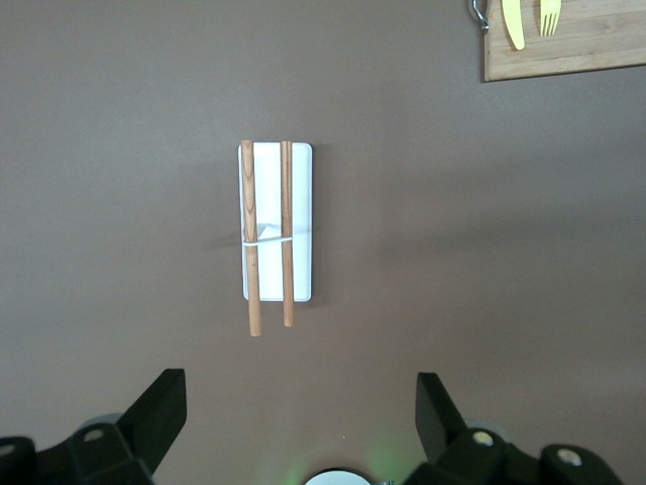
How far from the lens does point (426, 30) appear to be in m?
0.532

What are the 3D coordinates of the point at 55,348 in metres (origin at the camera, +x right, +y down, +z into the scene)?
(-0.451, 0.168, 0.645)

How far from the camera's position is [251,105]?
55.6 centimetres

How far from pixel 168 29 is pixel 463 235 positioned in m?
0.516

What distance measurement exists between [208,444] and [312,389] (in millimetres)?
216

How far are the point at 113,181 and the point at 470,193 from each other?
534 mm

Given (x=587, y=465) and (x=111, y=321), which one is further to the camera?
(x=111, y=321)

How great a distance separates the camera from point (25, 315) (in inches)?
24.86

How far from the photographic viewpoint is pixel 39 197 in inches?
23.11

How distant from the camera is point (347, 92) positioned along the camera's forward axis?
0.551 metres

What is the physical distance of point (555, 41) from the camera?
0.523m

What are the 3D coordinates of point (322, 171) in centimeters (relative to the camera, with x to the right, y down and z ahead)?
(-0.5, -11.1, 57.7)

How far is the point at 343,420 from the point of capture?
0.675 metres

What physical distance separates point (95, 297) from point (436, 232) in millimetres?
550

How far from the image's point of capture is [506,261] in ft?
1.991

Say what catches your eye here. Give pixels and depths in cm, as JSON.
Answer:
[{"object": "white tray", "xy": [304, 216], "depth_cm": 58.4}]

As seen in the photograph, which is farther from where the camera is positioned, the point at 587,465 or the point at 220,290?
the point at 220,290

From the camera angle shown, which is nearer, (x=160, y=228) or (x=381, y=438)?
(x=160, y=228)
